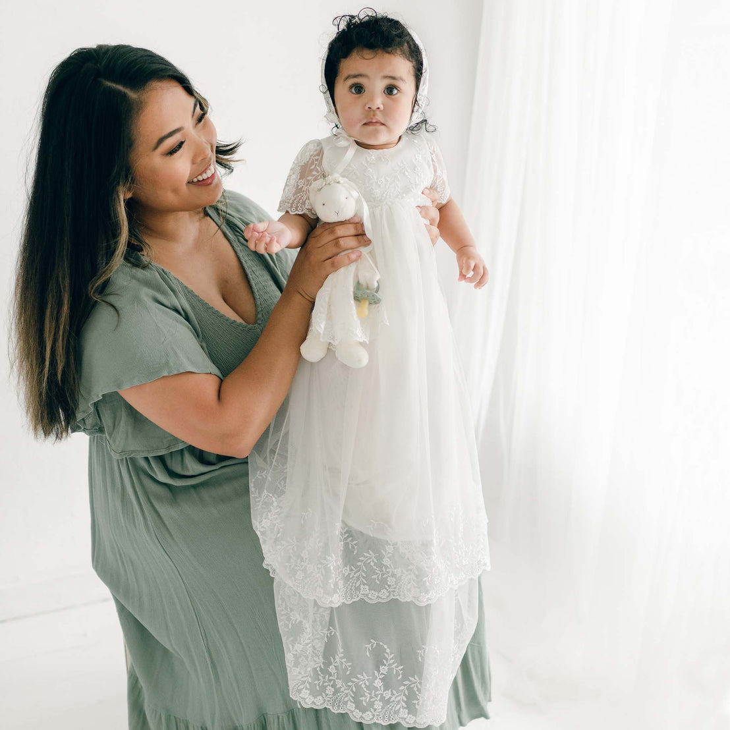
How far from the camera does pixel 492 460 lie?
258 centimetres

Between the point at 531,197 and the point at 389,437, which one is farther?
the point at 531,197

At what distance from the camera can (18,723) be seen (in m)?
1.90

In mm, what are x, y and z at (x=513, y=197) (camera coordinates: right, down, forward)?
(472, -533, 2285)

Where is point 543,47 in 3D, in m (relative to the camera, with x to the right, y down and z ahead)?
(0.52, -0.93, 2.10)

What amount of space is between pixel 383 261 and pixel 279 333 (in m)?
0.21

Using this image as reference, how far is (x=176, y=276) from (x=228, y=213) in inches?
10.1

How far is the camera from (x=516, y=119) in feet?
7.41

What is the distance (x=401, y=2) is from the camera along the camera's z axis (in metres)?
2.45

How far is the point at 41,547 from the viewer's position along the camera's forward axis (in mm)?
2295

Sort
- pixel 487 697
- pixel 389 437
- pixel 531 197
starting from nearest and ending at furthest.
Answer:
pixel 389 437
pixel 487 697
pixel 531 197

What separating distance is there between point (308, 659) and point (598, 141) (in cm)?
144

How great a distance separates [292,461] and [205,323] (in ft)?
1.00

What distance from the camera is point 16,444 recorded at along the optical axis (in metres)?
2.17

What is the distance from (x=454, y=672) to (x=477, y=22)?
219cm

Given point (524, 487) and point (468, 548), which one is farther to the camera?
point (524, 487)

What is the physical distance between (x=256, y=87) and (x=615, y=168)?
1133mm

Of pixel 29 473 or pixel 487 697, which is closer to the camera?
pixel 487 697

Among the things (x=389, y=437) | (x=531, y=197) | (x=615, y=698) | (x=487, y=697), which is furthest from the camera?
(x=531, y=197)

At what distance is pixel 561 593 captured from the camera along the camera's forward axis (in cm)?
209

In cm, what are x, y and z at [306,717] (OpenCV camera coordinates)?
(-11, 64, 130)

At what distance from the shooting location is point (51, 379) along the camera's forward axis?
1.21m

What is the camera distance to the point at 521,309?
7.50 ft
